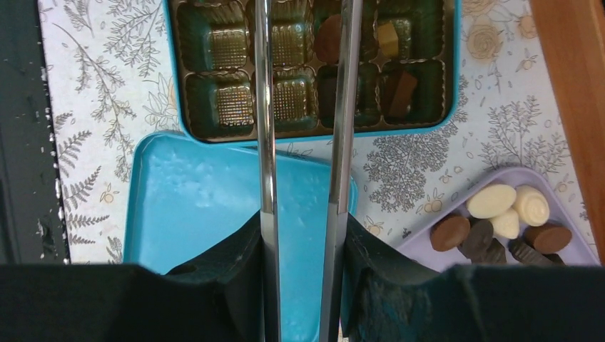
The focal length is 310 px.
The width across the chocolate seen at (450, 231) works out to 1.3 inches.
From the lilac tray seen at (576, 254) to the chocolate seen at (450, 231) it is 5.4 inches.
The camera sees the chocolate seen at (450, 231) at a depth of 10.2 inches.
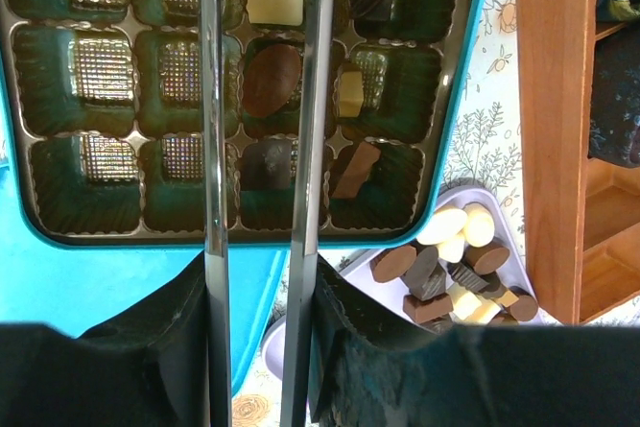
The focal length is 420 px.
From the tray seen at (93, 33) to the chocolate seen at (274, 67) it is 2.8 inches.
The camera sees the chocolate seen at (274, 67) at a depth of 6.7 inches.
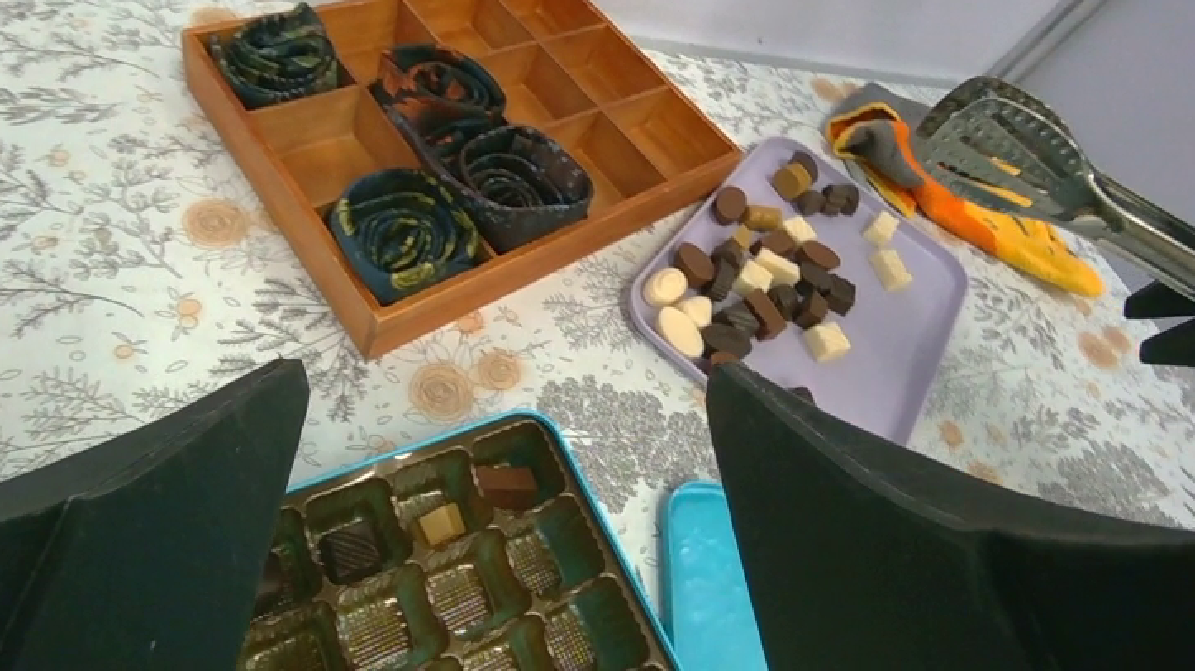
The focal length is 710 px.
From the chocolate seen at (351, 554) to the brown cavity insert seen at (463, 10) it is 18.1 inches.
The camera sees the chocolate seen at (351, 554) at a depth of 13.6 inches.
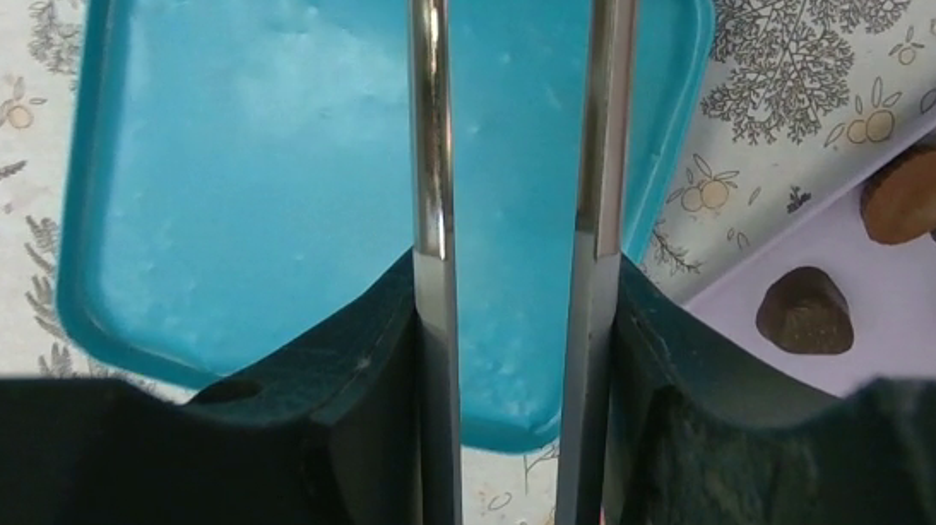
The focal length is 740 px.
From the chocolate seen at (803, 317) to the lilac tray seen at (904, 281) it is 1.8 inches.
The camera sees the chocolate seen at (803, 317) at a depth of 9.8 inches.
